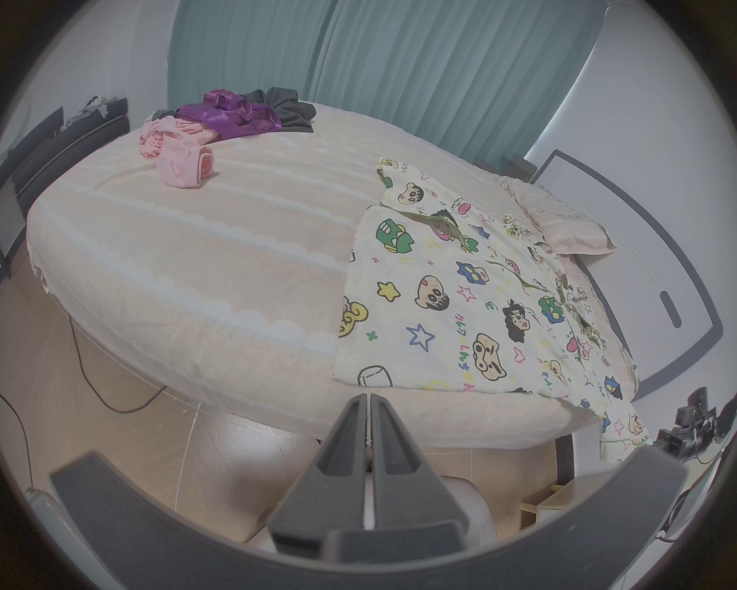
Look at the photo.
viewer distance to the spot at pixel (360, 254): 195 mm.
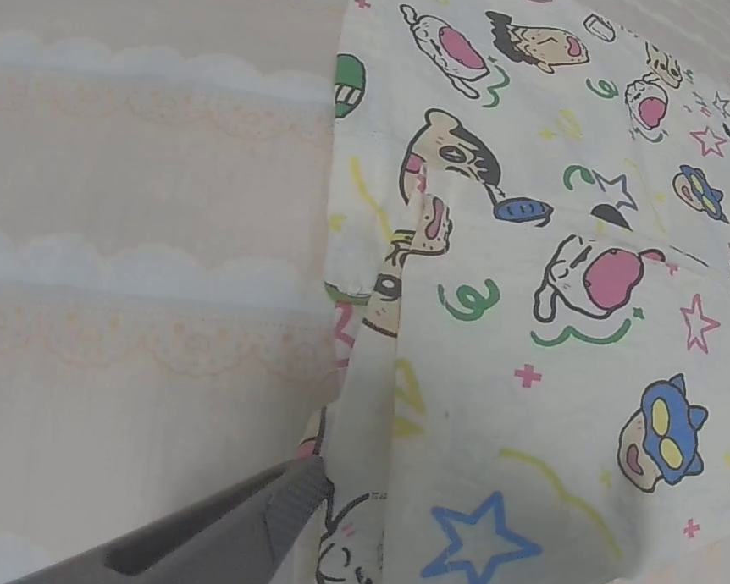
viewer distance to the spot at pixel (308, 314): 130 mm.
